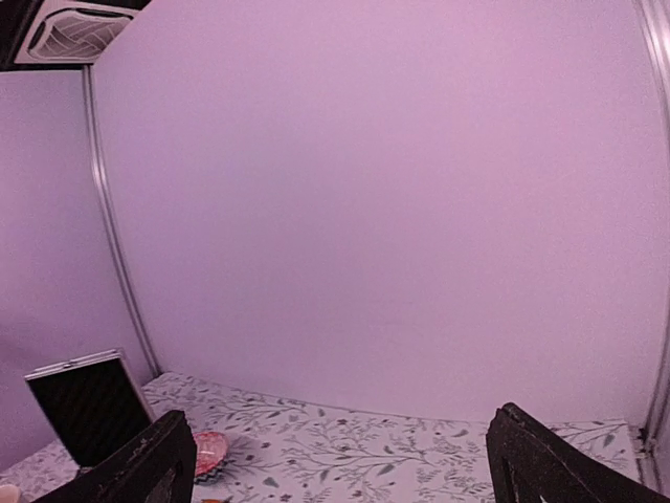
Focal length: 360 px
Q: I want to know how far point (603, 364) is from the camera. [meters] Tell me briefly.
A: From the viewpoint of this photo, point (603, 364) is 0.399 m away.
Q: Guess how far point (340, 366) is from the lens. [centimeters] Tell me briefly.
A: Point (340, 366) sits 62.0 cm from the camera.
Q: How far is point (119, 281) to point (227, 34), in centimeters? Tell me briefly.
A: Between point (119, 281) and point (227, 34), the distance is 72.6 cm.
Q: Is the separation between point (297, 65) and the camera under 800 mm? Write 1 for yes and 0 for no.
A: 1
